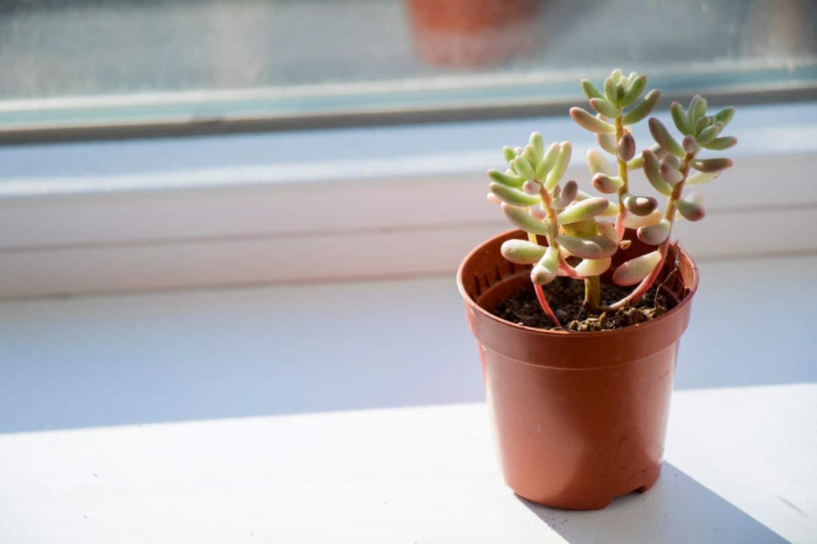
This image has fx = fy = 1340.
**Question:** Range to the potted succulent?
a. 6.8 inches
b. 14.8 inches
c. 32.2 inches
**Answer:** b

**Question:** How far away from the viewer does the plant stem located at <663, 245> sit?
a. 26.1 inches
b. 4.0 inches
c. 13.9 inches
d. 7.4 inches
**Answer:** c

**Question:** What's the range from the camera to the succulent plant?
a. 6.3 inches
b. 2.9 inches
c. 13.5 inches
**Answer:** c

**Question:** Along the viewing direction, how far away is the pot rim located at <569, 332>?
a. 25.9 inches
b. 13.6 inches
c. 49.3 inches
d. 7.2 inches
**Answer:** b

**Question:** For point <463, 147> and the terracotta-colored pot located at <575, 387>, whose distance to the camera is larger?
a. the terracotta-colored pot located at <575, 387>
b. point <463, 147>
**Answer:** b

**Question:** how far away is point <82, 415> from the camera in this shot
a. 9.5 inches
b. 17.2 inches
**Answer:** b

